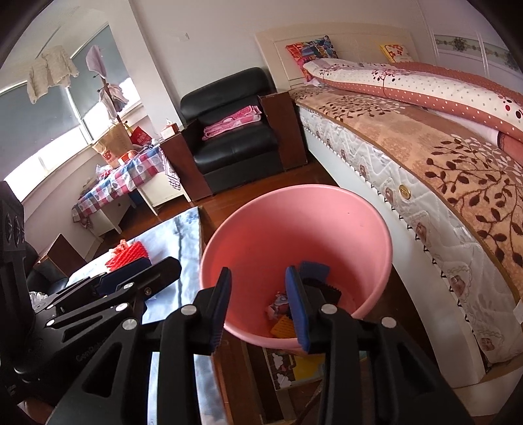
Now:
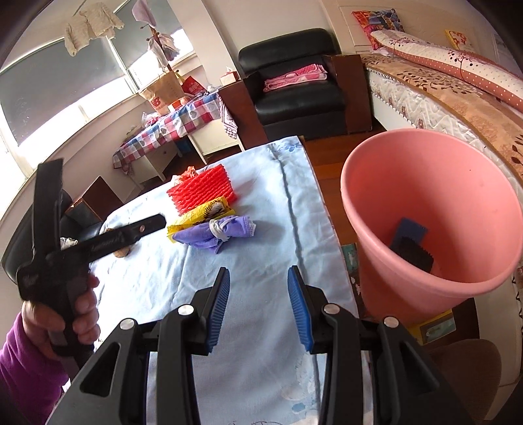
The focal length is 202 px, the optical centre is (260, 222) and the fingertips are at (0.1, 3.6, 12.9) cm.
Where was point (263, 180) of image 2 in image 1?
[169, 251]
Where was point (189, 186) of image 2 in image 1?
[119, 259]
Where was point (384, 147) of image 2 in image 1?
[256, 213]
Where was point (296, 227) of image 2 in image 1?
[180, 292]
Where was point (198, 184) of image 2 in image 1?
[125, 258]
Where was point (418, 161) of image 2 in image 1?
[296, 215]
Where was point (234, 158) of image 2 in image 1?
[152, 230]
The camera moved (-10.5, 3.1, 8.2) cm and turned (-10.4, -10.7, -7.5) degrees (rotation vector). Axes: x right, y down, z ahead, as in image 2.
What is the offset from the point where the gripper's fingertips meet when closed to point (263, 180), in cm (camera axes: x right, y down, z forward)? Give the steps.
In image 1: (169, 251)
Lens distortion: too large to triangulate
Estimated depth ≈ 27.9 cm
Right of the camera = (x - centre x) · depth / focal length = (263 - 260) · 27.9 / 202 = 0.4 cm
Down from the camera = (y - centre y) · depth / focal length = (180 - 222) · 27.9 / 202 = -5.8 cm
From the fingertips = (right, down, depth) - fingertips = (0.4, -5.8, 27.9) - (0.1, 3.6, 12.9) = (0.3, -9.4, 15.0) cm
If I closed now, would that point be between the fingertips? no
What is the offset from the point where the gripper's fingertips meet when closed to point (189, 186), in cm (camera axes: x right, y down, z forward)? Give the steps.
In image 1: (119, 259)
Lens distortion: too large to triangulate
Estimated depth ≈ 27.3 cm
Right of the camera ≈ -10.2 cm
Down from the camera ≈ -5.2 cm
From the fingertips = (right, down, depth) - fingertips = (-10.2, -5.2, 27.3) - (0.1, 3.6, 12.9) = (-10.3, -8.8, 14.4) cm
If I closed now, would that point be between the fingertips? no
